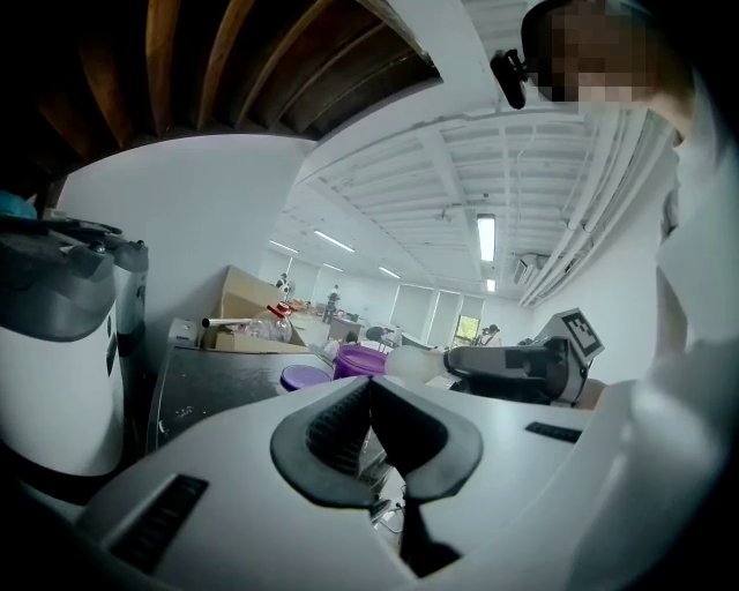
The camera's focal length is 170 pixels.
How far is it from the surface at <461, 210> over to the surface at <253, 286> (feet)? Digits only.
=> 7.3
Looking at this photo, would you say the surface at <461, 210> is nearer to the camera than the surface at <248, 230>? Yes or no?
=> no
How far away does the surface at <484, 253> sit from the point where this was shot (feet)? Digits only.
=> 7.1
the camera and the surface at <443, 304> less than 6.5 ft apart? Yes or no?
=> no
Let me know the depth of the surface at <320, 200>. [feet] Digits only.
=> 9.0
